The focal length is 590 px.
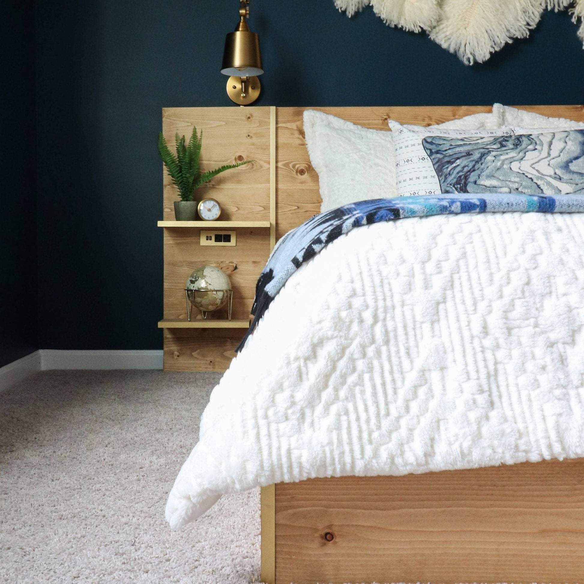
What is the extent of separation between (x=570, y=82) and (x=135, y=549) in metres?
2.65

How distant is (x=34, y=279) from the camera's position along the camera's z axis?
2.67m

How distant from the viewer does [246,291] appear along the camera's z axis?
270cm

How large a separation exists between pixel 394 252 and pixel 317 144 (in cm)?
177

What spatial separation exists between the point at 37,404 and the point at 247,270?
1.05 m

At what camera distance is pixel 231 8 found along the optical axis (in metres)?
2.67

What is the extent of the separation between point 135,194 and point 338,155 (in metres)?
0.95

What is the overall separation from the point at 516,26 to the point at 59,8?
2.04m

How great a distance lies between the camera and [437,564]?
914 millimetres

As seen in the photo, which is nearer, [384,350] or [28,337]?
[384,350]

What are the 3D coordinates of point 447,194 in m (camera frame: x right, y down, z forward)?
(0.26, -0.16, 0.99)

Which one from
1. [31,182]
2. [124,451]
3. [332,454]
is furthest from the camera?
[31,182]

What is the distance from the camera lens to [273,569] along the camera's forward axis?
92 cm

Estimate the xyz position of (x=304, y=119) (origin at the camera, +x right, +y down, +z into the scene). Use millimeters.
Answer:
(54, -759, 2602)

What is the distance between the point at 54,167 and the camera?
2.66 metres

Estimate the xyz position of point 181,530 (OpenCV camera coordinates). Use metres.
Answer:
(-0.21, 0.46, 1.14)

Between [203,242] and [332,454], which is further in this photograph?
[203,242]

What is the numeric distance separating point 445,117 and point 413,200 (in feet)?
6.14

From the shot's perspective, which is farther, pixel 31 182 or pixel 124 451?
pixel 31 182

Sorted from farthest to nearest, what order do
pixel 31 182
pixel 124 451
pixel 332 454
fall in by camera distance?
pixel 31 182
pixel 124 451
pixel 332 454

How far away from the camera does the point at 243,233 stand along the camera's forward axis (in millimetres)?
2686

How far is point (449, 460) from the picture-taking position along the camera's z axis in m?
0.80

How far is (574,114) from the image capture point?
2635mm
